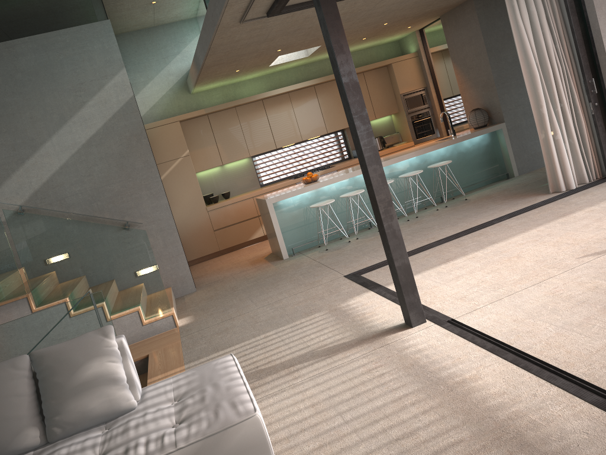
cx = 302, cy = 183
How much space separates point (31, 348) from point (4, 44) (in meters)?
4.57

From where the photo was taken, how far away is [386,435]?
2.69m

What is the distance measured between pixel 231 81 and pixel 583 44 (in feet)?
18.8

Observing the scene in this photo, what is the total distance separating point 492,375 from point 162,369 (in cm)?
287

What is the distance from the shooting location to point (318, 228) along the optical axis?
25.6ft

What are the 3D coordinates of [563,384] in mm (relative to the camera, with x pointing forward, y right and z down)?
(2679, 1335, 1027)

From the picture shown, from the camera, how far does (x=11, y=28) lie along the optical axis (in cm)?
655

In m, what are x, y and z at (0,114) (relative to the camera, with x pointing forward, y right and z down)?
(6.51, -3.77, -0.86)

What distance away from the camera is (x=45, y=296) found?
544 centimetres

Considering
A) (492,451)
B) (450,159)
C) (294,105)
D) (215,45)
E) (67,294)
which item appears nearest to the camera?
(492,451)

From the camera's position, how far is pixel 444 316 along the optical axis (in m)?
3.94

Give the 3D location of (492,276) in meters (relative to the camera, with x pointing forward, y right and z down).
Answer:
(4.52, 1.63, 0.80)

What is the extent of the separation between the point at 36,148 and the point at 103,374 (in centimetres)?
459

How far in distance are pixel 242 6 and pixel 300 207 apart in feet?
11.3

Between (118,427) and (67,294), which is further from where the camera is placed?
(67,294)

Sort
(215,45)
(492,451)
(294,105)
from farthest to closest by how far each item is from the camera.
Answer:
(294,105), (215,45), (492,451)

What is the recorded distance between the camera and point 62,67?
22.0 ft

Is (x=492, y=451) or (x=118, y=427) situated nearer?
(x=492, y=451)

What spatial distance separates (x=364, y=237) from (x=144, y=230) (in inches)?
122

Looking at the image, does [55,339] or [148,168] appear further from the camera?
[148,168]

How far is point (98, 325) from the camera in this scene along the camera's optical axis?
11.8 feet

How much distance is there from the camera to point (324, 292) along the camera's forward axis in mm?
5391

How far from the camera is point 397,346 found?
368 cm
